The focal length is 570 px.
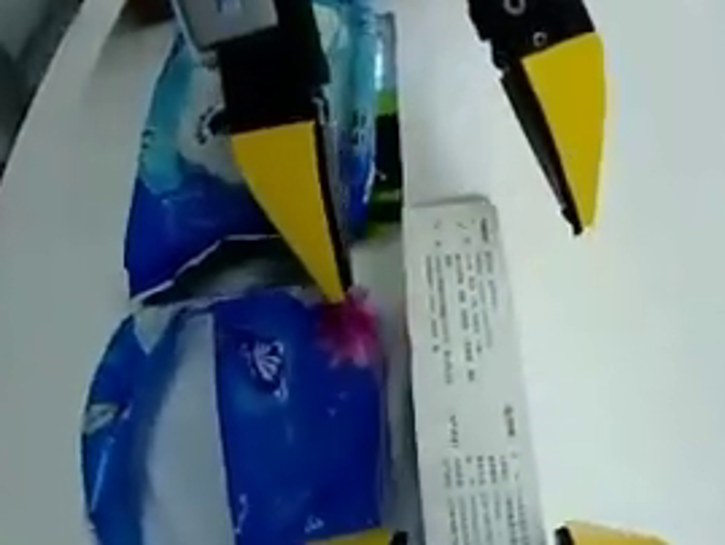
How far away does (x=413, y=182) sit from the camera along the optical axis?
242 mm

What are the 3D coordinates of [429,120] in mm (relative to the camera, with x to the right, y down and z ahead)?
(30, -72, 259)

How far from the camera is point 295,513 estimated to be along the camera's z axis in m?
0.131

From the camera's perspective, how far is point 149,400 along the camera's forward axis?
16.0 centimetres

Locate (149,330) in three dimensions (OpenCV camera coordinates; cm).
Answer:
(-7.9, 2.0, 19.7)

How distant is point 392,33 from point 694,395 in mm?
238

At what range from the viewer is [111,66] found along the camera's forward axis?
0.346m

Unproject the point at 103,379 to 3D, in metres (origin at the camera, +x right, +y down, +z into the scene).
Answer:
(-0.090, 0.035, 0.179)

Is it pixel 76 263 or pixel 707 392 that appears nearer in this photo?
pixel 707 392

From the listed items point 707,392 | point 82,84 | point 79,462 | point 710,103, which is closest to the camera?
point 707,392

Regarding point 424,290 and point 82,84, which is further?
point 82,84

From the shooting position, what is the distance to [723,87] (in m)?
0.240

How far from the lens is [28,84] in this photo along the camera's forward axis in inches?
14.76

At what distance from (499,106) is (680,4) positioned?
0.507 feet

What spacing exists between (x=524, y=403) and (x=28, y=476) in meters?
0.215

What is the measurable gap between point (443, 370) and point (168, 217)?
0.141 meters

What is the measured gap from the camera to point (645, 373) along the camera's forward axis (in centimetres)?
18.1

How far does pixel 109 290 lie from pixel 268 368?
13.1 centimetres

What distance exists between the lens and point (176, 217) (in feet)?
0.727

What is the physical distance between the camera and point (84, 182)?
0.290m

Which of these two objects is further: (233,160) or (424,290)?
(233,160)

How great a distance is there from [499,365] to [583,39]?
0.080 meters

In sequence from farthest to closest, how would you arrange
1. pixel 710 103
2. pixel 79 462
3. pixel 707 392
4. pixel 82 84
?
pixel 82 84
pixel 710 103
pixel 79 462
pixel 707 392
